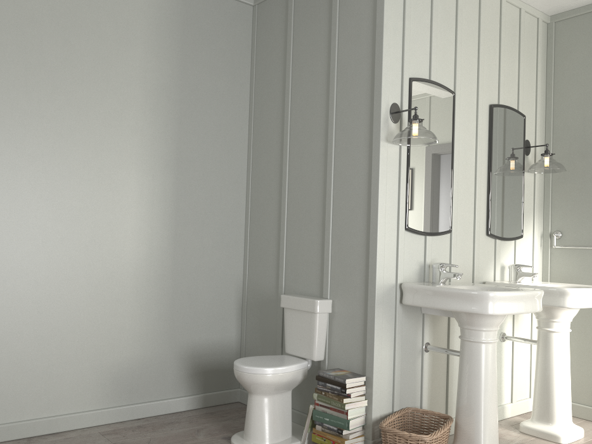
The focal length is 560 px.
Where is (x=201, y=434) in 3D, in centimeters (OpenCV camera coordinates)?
(-53, 119, 310)

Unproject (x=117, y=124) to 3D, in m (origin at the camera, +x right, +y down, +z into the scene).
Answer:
(-1.05, -0.58, 3.24)

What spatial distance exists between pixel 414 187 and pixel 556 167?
3.96 ft

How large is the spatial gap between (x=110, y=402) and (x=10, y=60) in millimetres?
1980

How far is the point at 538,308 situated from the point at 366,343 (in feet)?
2.87

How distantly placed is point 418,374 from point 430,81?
1.64 m

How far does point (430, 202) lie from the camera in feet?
10.6

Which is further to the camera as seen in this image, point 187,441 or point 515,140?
point 515,140

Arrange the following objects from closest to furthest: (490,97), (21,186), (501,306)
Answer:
(501,306) → (21,186) → (490,97)

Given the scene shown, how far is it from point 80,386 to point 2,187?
1.18m

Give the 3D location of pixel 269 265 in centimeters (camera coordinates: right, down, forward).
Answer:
(-17, 28, 362)

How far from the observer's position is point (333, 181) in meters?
3.22

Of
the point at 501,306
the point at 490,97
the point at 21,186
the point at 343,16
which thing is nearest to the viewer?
the point at 501,306

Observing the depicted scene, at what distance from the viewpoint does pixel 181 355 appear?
3.50 meters

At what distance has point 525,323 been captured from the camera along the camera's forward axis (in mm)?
3941

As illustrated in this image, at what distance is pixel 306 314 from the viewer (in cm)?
317

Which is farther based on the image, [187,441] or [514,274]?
[514,274]

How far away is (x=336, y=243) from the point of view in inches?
125

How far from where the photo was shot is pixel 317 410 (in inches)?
116

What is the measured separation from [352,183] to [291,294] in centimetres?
81

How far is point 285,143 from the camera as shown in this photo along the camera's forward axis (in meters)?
3.55

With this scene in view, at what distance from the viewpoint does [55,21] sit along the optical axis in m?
3.01

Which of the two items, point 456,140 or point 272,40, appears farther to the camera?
point 272,40
